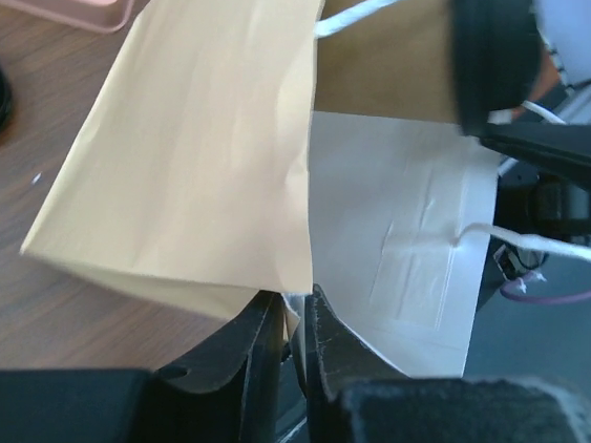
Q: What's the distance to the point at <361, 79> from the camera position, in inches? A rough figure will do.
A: 6 in, roughly.
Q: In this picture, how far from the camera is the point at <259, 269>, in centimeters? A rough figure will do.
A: The depth is 11 cm.
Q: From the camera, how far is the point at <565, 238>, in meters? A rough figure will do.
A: Close to 0.41 m.
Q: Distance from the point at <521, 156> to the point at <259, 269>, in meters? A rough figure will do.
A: Just about 0.11 m.
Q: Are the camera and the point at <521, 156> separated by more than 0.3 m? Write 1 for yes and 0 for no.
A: 0
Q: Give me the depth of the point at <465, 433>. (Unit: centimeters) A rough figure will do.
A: I'd estimate 3 cm.
